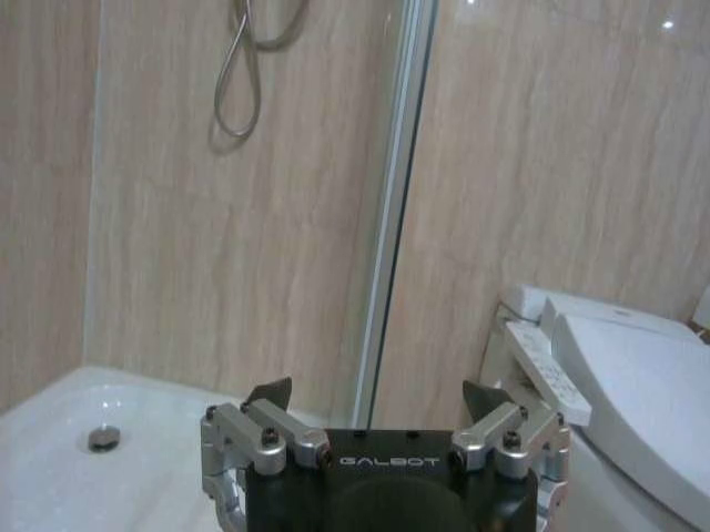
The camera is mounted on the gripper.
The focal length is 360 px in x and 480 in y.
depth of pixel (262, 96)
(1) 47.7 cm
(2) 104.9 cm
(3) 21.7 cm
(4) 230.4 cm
(2) 104.9 cm
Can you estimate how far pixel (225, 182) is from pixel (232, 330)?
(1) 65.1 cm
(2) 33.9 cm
(2) 33.9 cm
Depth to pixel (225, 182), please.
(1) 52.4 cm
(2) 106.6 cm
(2) 106.6 cm
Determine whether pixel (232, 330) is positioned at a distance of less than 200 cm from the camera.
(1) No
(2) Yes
(2) Yes
